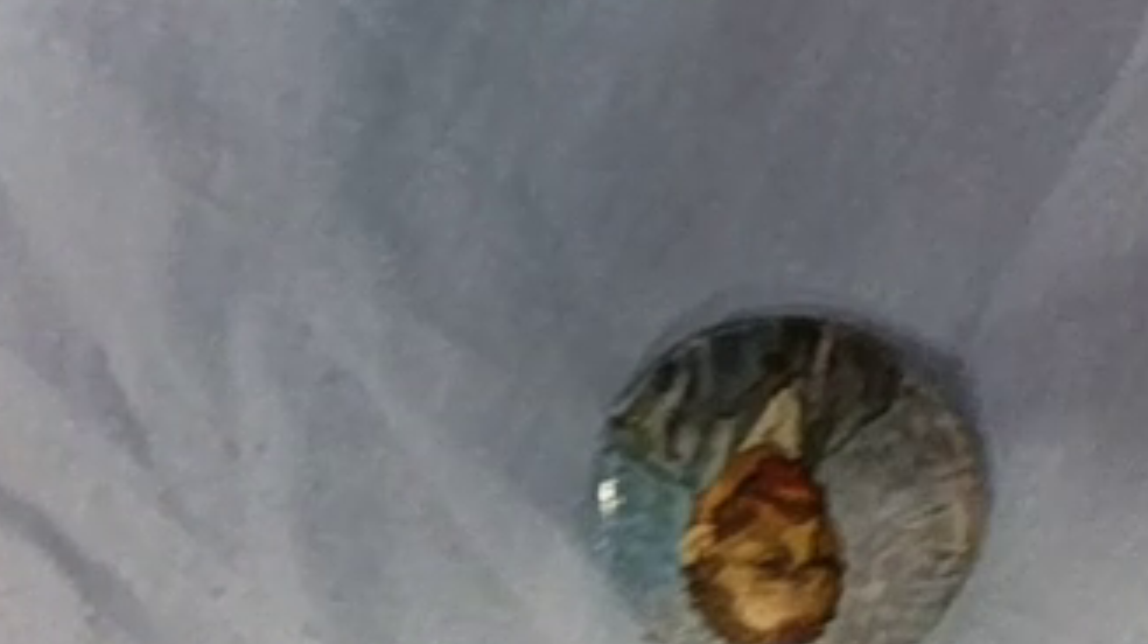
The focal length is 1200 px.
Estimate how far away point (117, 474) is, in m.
0.158
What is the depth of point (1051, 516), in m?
0.121
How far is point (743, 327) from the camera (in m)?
0.130
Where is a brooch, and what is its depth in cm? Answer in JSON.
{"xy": [789, 491], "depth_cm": 12.8}
